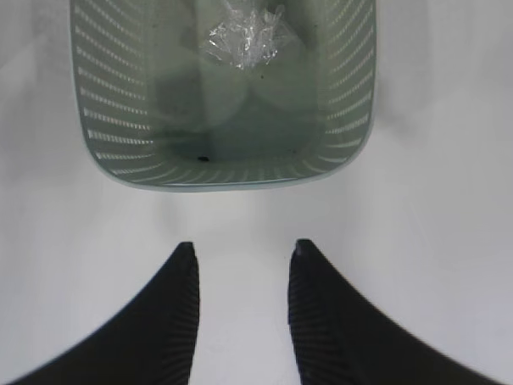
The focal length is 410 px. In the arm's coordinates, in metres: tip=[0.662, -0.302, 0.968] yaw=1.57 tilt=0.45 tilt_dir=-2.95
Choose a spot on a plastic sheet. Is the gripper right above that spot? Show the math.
Plastic sheet: at (243, 33)
Spot straight below the gripper: (259, 205)
Error right in the picture ≈ -0.008 m
Error up in the picture ≈ 0.111 m
Picture right, in the arm's axes = (cos(yaw), sin(yaw)) = (cos(1.57), sin(1.57)) = (0.001, 1.000)
Picture up, in the arm's axes = (-sin(yaw), cos(yaw)) = (-1.000, 0.001)
Move = error right * picture right + error up * picture up = -0.008 * (0.001, 1.000) + 0.111 * (-1.000, 0.001) = (-0.111, -0.008) m
New position = tip + move = (0.662, -0.302) + (-0.111, -0.008) = (0.551, -0.310) m
Distance to move = sqrt((-0.111)^2 + (-0.008)^2) = 0.111 m
Lined up (within 0.02 m)? 0.111 >= 0.02, so no
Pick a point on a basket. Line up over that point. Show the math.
Basket: at (227, 181)
Spot straight below the gripper: (259, 205)
Error right in the picture ≈ -0.014 m
Error up in the picture ≈ 0.019 m
Picture right, in the arm's axes = (cos(yaw), sin(yaw)) = (cos(1.57), sin(1.57)) = (0.001, 1.000)
Picture up, in the arm's axes = (-sin(yaw), cos(yaw)) = (-1.000, 0.001)
Move = error right * picture right + error up * picture up = -0.014 * (0.001, 1.000) + 0.019 * (-1.000, 0.001) = (-0.019, -0.014) m
New position = tip + move = (0.662, -0.302) + (-0.019, -0.014) = (0.643, -0.316) m
Distance to move = sqrt((-0.019)^2 + (-0.014)^2) = 0.024 m
Lined up before the move (within 0.02 m)? 0.024 >= 0.02, so no
